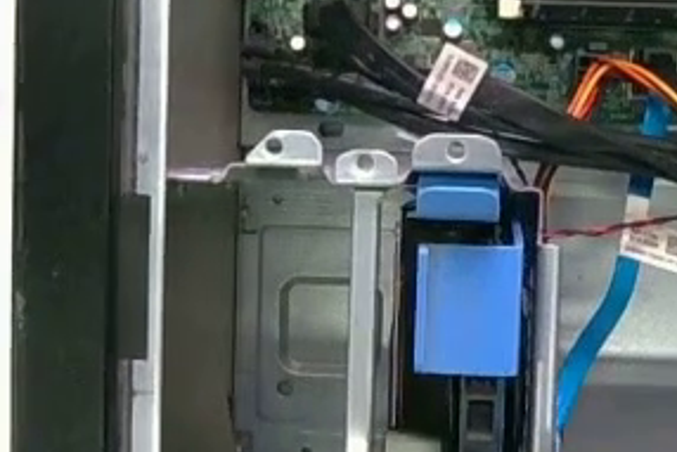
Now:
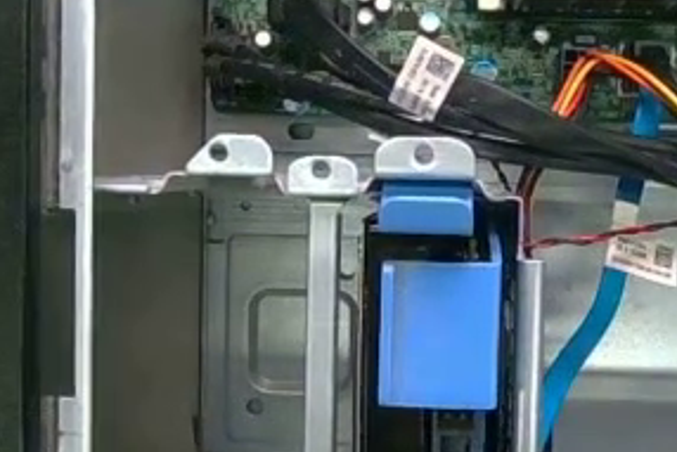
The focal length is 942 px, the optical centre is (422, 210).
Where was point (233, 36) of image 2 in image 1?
[269, 40]
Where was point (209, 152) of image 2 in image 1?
[266, 146]
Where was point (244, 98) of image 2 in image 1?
[279, 98]
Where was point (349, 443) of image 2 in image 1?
[383, 409]
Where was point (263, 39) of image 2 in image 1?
[298, 43]
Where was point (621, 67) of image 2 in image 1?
[631, 72]
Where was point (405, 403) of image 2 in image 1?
[438, 370]
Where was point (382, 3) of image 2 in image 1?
[408, 10]
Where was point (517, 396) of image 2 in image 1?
[536, 367]
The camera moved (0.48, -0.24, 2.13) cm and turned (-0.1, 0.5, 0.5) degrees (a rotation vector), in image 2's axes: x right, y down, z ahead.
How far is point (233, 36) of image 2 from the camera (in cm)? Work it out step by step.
Same point in image 1: (269, 40)
Lens distortion: small
With the camera's turn undone = (269, 40) rotated by (0.1, -0.5, -0.5) degrees = (259, 39)
Parallax in x = 259 - 233 = 26 px
Pixels from centre = 259 - 422 = -163 px
Depth = (focal length * move right - pixels from centre * move ahead) / parallax = (942 * 0.48 - (-163) * 2.13) / 26 = (452.16 - (-347.19)) / 26 = 799.35 / 26 = 30.7 cm
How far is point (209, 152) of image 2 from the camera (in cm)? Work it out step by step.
Same point in image 1: (266, 146)
Lens distortion: small
With the camera's turn undone = (266, 146) rotated by (0.1, -0.5, -0.5) degrees = (257, 146)
Parallax in x = 257 - 209 = 48 px
Pixels from centre = 257 - 422 = -165 px
Depth = (focal length * move right - pixels from centre * move ahead) / parallax = (942 * 0.48 - (-165) * 2.13) / 48 = (452.16 - (-351.45)) / 48 = 803.61 / 48 = 16.7 cm
